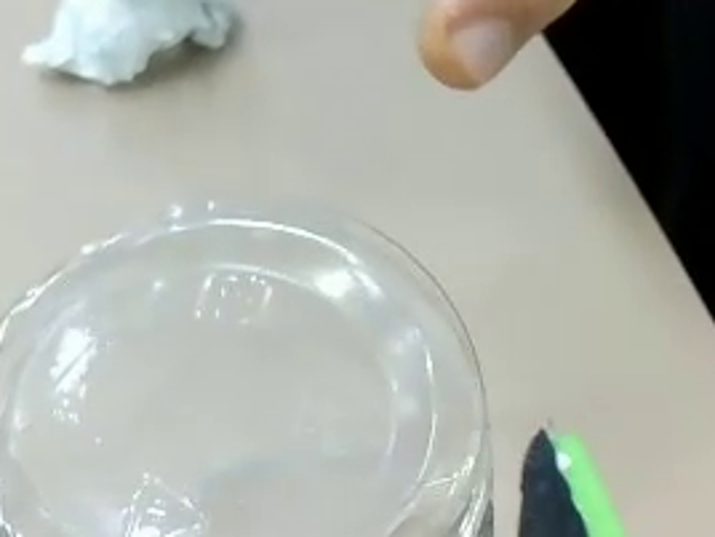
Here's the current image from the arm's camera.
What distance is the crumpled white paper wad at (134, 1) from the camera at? 25.3 centimeters
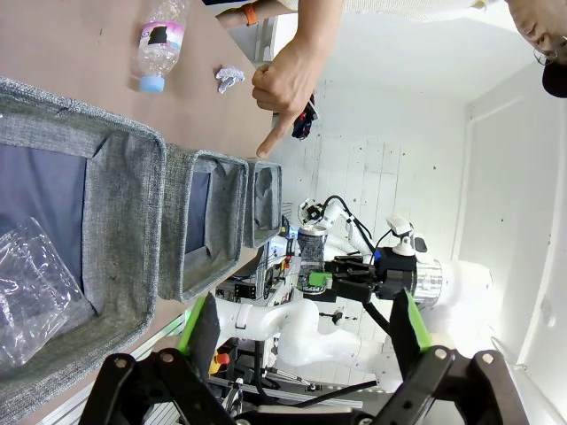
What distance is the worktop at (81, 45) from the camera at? 25.5 centimeters
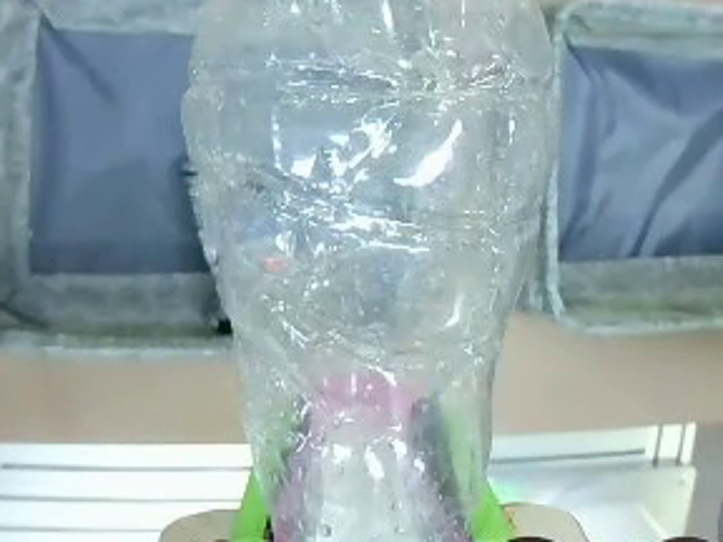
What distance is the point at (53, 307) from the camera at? 56.7 centimeters
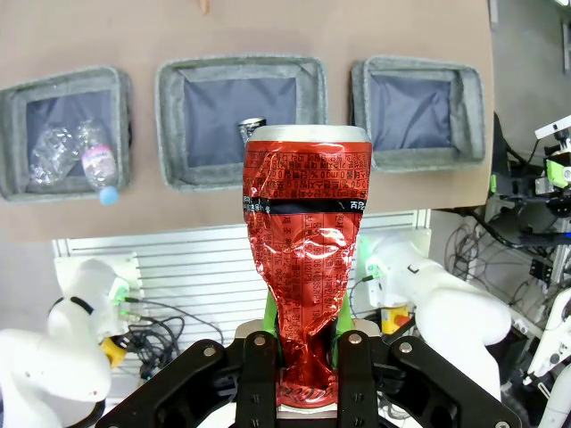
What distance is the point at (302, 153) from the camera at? 10.5 centimeters
